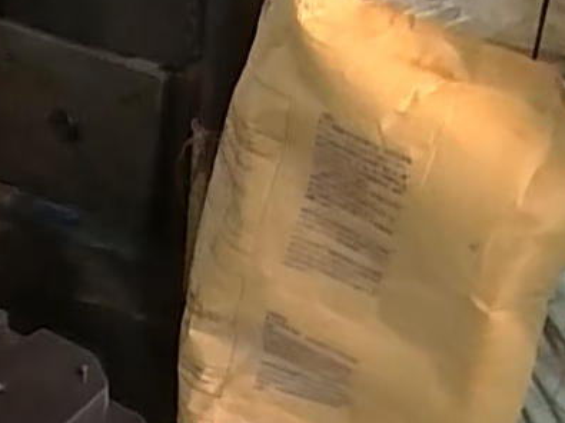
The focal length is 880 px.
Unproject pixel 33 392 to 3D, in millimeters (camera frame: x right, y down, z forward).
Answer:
(-144, 105, 497)

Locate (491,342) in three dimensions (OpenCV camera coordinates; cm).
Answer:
(16.5, 10.4, 70.3)

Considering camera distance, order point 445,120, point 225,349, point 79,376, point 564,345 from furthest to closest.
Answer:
point 225,349
point 564,345
point 445,120
point 79,376

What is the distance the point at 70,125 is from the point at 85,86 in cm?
6.8

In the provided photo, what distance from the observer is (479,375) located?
28.47 inches

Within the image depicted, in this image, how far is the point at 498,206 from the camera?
2.147ft

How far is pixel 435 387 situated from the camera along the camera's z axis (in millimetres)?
755

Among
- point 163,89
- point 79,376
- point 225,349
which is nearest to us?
point 79,376

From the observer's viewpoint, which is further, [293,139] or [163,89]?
[163,89]

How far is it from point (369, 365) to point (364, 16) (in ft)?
0.98

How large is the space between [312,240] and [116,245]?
606 millimetres

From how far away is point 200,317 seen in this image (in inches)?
33.61

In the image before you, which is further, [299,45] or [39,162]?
[39,162]

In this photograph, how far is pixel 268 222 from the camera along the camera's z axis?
31.42 inches

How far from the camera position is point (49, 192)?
1401 mm

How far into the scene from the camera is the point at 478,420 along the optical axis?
753mm

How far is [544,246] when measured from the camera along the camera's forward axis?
2.191 feet

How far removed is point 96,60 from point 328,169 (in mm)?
677

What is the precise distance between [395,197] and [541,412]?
0.26 metres

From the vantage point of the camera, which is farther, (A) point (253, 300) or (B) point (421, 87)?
(A) point (253, 300)

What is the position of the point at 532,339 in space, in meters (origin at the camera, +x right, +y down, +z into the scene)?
(0.202, 0.104, 0.720)

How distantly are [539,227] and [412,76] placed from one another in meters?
0.16
